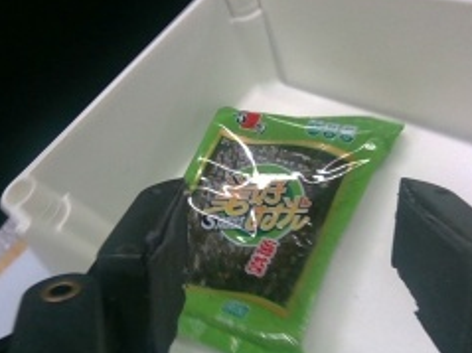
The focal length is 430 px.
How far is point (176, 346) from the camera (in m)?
0.219
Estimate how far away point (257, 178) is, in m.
0.238
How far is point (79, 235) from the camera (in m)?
0.225
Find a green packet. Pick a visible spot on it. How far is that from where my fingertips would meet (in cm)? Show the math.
Where the fingertips would meet: at (290, 211), depth ≈ 11.2 cm
Green packet: at (281, 168), depth ≈ 23.6 cm
Forward = object depth - fingertip depth = 23.6 - 11.2 = 12.4 cm
Right of the fingertips ≈ 0.5 cm
Down from the fingertips ≈ -1.7 cm
Total distance = √(forward² + right² + down²) = √(12.4² + 0.5² + (-1.7)²) = 12.5 cm
